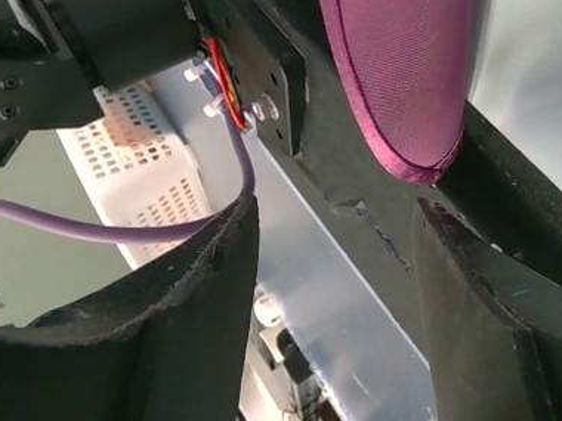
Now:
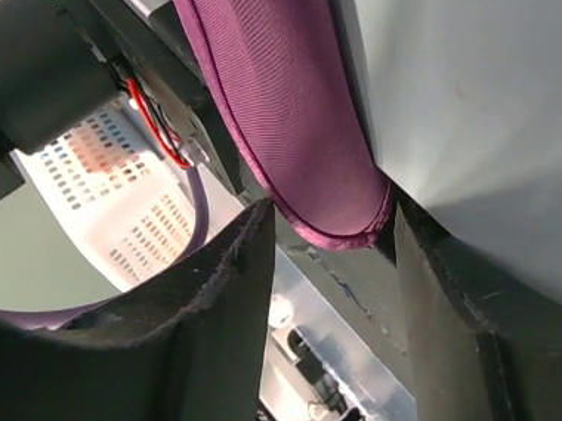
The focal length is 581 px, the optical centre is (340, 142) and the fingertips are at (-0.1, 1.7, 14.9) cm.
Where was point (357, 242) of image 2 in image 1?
[425, 177]
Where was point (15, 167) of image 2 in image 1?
[97, 101]
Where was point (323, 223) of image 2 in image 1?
[404, 149]
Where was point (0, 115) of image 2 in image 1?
[98, 50]
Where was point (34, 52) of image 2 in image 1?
[136, 0]
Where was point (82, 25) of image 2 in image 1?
out of view
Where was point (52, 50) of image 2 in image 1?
[152, 1]
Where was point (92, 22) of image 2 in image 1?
out of view
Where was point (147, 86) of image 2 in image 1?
[226, 47]
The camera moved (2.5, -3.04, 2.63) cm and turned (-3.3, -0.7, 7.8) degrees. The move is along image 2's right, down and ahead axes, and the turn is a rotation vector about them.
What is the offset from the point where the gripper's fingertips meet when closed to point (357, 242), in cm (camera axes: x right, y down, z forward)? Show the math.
Match in image 1: (425, 177)
Lens distortion: small
Without the rotation = (425, 177) rotated by (3.3, 0.7, -7.8) degrees = (434, 131)
Parallax in y = 131 - 242 = -111 px
Pixels from centre = 131 - 142 = -11 px
Depth = (focal length * move down - pixels from centre * move ahead) / parallax = (581 * (-3.04) - (-11) * 2.63) / (-111) = (-1766.24 - (-28.93)) / (-111) = -1737.31 / (-111) = 15.7 cm
Right of the camera = (x - centre x) * depth / focal length = (357 - 340) * 15.7 / 581 = 0.5 cm
Down from the camera = (y - centre y) * depth / focal length = (242 - 142) * 15.7 / 581 = 2.7 cm
Offset = (right, down, depth) - fingertips = (0.5, 2.7, 15.7) - (-0.1, 1.7, 14.9) = (0.6, 1.0, 0.8) cm
Would the fingertips close on that exact spot? maybe
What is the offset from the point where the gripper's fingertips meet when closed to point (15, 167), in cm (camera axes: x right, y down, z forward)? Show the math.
Match in image 1: (97, 101)
Lens distortion: small
Without the rotation = (97, 101) rotated by (3.3, 0.7, -7.8) degrees = (99, 101)
Parallax in x = 99 - 15 = 84 px
Pixels from centre = 99 - 340 = -241 px
Depth = (focal length * move right - pixels from centre * move ahead) / parallax = (581 * 2.5 - (-241) * 2.63) / 84 = (1452.5 - (-633.83)) / 84 = 2086.33 / 84 = 24.8 cm
Right of the camera ≈ -14.1 cm
Down from the camera ≈ 1.1 cm
Offset = (right, down, depth) - fingertips = (-14.1, 1.1, 24.8) - (-0.1, 1.7, 14.9) = (-14.0, -0.6, 9.9) cm
Would the fingertips close on that exact spot? no
